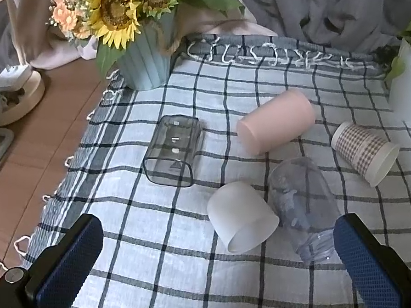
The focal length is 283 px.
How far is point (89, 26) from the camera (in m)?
0.36
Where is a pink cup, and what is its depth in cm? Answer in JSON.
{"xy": [277, 121], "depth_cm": 40.3}
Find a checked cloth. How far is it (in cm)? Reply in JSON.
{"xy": [176, 306], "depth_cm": 27.1}
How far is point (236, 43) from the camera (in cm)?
61.2
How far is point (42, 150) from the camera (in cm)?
44.1
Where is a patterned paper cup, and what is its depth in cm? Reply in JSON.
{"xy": [366, 152], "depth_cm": 36.1}
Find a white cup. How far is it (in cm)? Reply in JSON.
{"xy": [243, 222], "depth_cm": 28.4}
